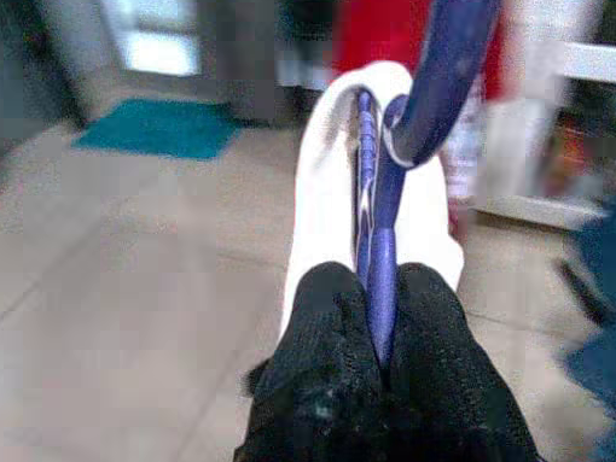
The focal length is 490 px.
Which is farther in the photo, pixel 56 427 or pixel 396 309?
pixel 56 427

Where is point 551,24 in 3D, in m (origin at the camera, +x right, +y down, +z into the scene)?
(0.452, -0.383, 0.893)

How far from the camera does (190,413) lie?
88.8cm

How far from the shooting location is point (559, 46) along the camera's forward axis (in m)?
0.906

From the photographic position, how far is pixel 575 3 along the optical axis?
86.4 cm

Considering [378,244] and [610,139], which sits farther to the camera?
[610,139]

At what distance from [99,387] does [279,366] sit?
99.4cm

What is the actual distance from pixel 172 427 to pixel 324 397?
0.915 m

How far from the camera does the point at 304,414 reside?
56 mm

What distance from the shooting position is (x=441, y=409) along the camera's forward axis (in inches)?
2.34

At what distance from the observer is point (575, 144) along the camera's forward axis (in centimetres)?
104.6

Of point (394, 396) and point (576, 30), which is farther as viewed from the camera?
point (576, 30)

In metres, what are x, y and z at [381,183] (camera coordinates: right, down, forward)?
(0.012, -0.008, 0.079)

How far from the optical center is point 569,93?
97.5 centimetres

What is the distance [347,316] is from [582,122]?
1125mm

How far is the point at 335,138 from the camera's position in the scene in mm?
150

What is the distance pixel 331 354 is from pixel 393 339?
0.051 ft
